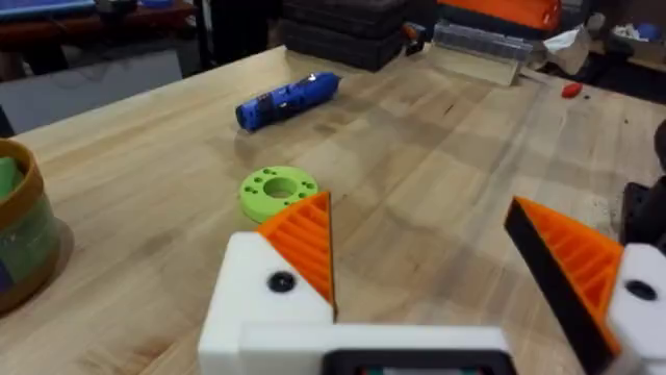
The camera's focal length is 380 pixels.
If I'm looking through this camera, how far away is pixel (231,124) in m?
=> About 0.573 metres
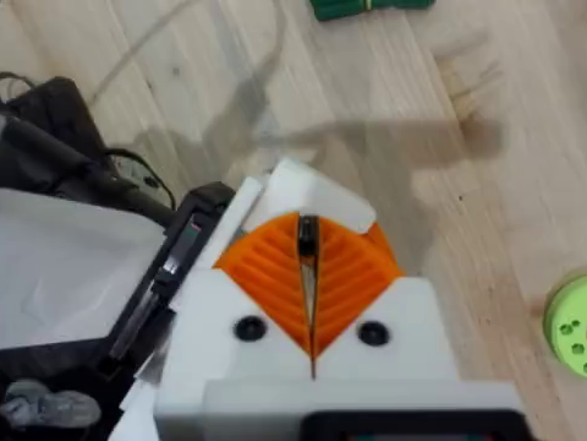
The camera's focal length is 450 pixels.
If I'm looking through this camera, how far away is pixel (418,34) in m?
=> About 0.354 metres
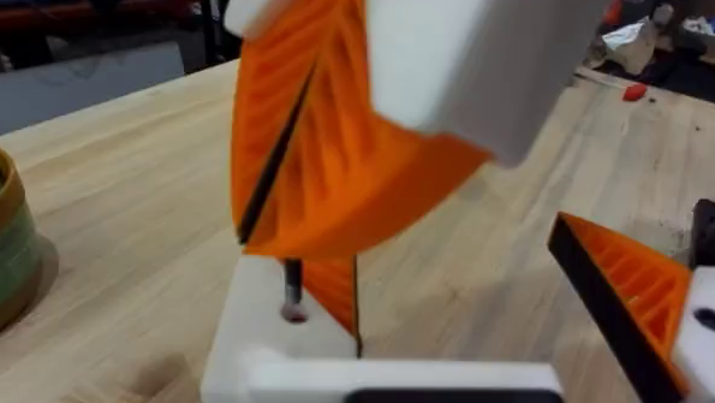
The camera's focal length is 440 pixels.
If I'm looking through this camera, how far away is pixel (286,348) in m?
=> About 0.106 metres
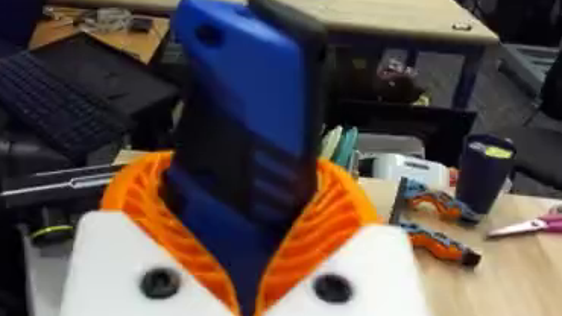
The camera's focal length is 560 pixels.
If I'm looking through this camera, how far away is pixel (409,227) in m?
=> About 0.806 metres
